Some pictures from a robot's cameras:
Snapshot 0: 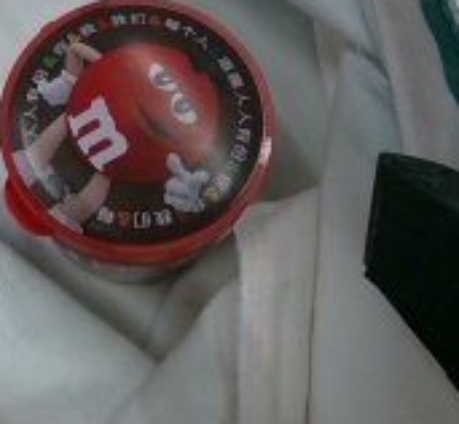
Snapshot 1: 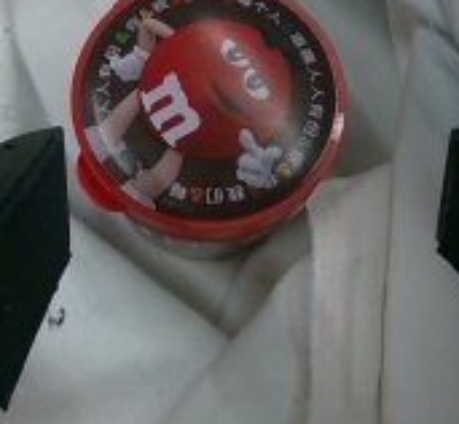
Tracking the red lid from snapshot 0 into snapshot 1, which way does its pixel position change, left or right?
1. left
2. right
2.
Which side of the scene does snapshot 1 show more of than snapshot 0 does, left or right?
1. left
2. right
1.
